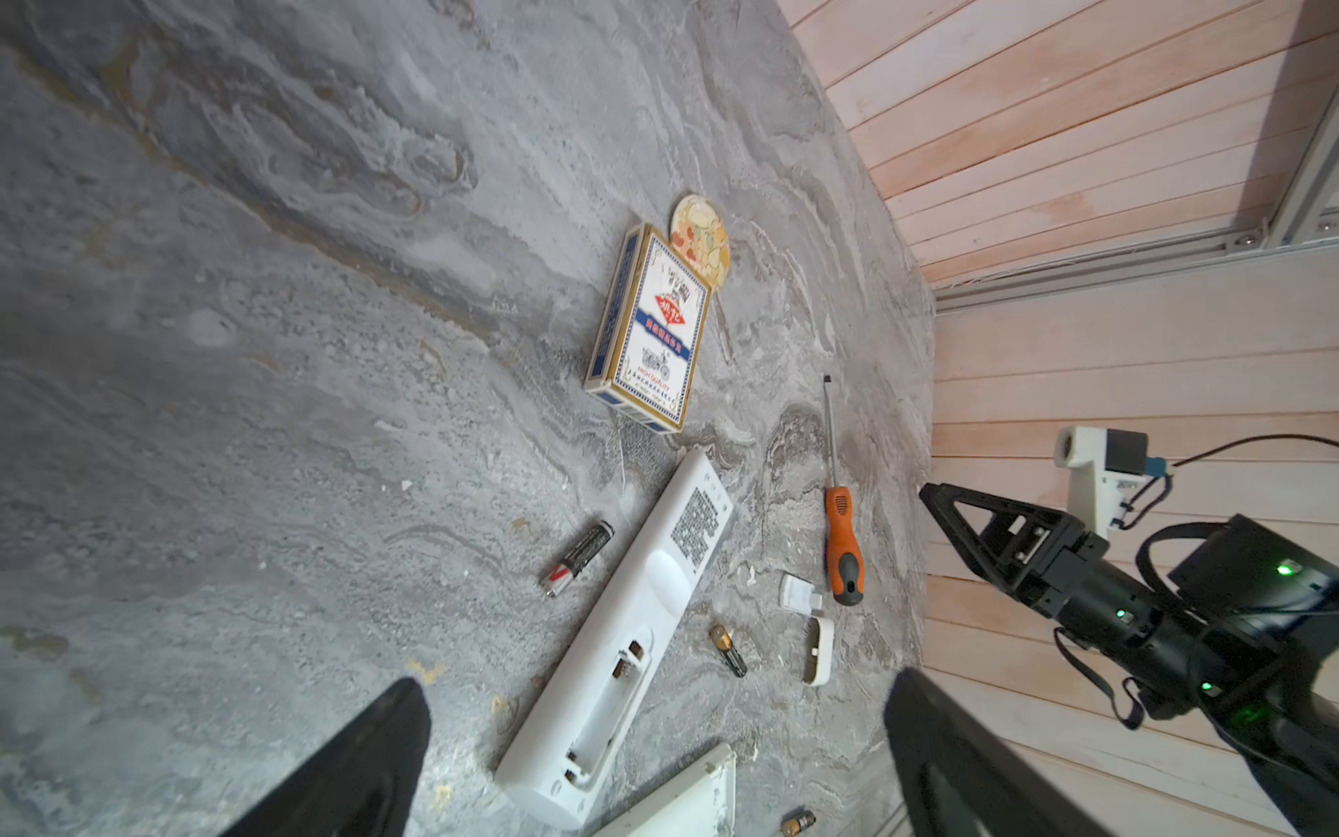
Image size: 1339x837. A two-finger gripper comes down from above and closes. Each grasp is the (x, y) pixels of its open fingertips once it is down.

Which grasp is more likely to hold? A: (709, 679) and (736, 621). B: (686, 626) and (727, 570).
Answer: A

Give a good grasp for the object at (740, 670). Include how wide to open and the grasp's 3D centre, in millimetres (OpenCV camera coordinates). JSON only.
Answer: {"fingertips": [[713, 672], [734, 633]], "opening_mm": 30, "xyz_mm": [47, 139, 317]}

